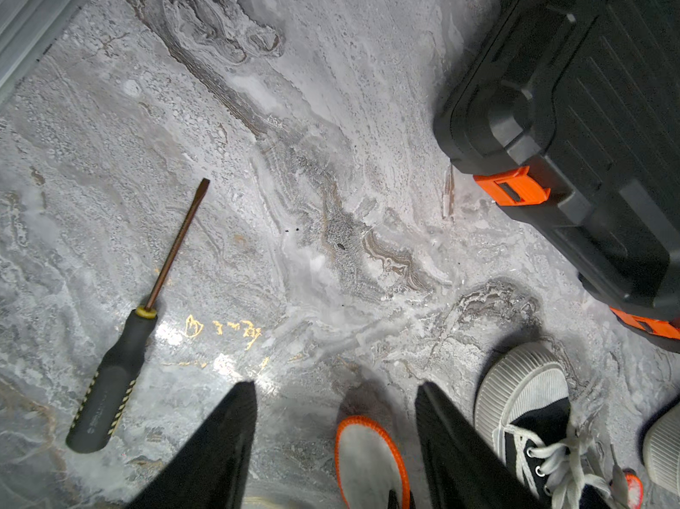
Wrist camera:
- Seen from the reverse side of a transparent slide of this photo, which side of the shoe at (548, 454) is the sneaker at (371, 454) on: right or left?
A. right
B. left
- A. right
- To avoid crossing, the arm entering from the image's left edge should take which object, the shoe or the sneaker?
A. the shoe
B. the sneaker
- B. the sneaker
